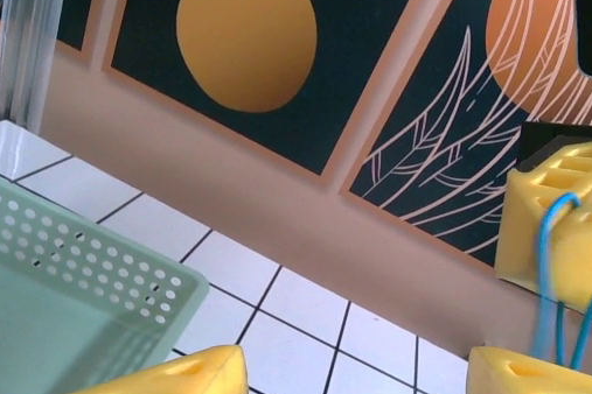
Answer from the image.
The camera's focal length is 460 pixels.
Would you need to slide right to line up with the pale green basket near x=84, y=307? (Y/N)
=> N
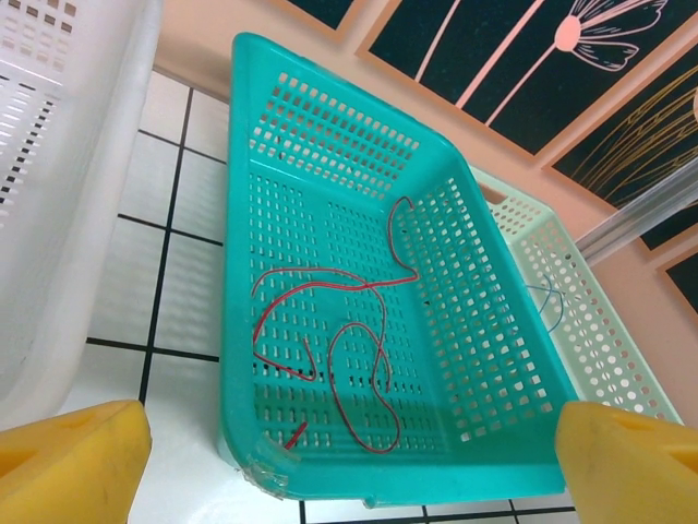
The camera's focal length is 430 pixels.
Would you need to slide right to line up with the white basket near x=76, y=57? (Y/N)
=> N
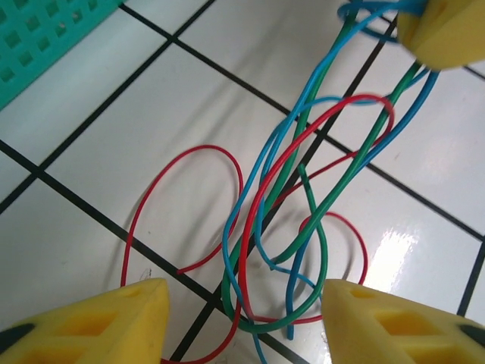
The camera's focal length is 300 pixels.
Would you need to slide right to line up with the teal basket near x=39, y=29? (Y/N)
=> N
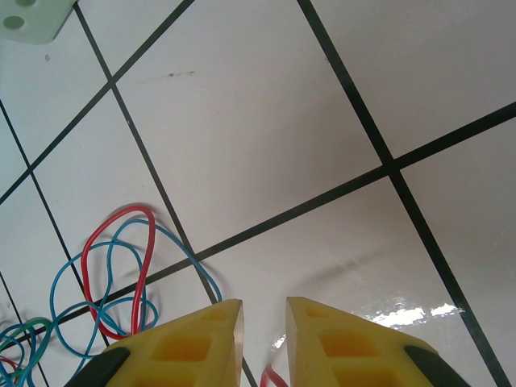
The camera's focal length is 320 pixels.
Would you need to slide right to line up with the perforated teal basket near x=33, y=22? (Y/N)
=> N
